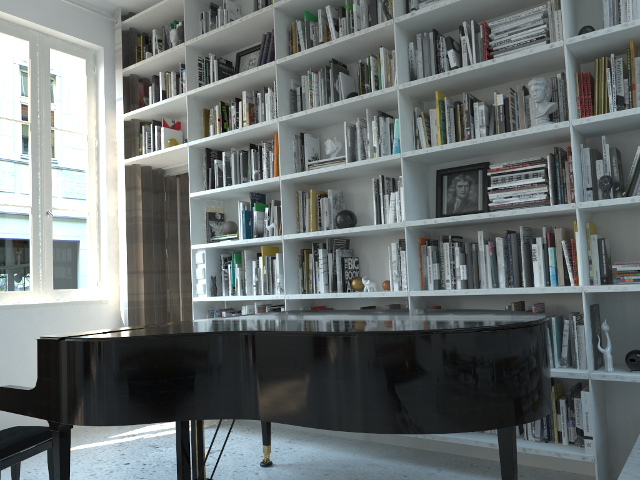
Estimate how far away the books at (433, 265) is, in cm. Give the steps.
Opposite edges: (432, 245), (434, 289)
Real size ≈ 24.0 cm
Size in the image = sqrt((434 - 432)^2 + (289 - 245)^2) = 44 px
Focal length ≈ 550 px
Distance = focal length * real size / size in the image = 550 * 24.0 / 44 = 300.0 cm
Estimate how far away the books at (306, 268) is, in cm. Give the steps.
Opposite edges: (305, 248), (306, 293)
Real size ≈ 28.6 cm
Size in the image = sqrt((306 - 305)^2 + (293 - 248)^2) = 45 px
Distance = focal length * real size / size in the image = 550 * 28.6 / 45 = 349.6 cm
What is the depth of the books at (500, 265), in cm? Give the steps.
Opposite edges: (500, 237), (502, 288)
Real size ≈ 26.2 cm
Size in the image = sqrt((502 - 500)^2 + (288 - 237)^2) = 51 px
Distance = focal length * real size / size in the image = 550 * 26.2 / 51 = 282.5 cm
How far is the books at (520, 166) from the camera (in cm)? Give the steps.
Opposite edges: (487, 170), (547, 162)
Real size ≈ 30.0 cm
Size in the image = sqrt((547 - 487)^2 + (170 - 162)^2) = 61 px
Distance = focal length * real size / size in the image = 550 * 30.0 / 61 = 270.5 cm
